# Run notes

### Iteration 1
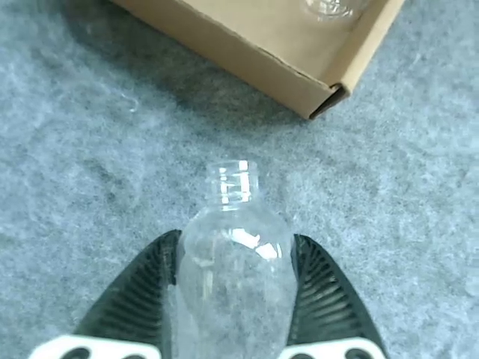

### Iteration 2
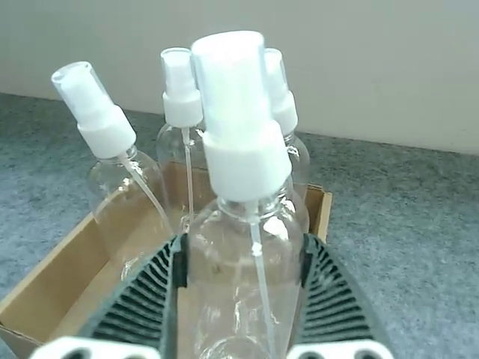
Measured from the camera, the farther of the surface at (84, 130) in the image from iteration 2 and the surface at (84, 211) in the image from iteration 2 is the surface at (84, 211) in the image from iteration 2.
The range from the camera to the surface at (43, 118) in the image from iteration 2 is 44cm.
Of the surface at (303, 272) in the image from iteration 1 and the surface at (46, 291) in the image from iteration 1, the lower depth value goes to the surface at (303, 272) in the image from iteration 1.
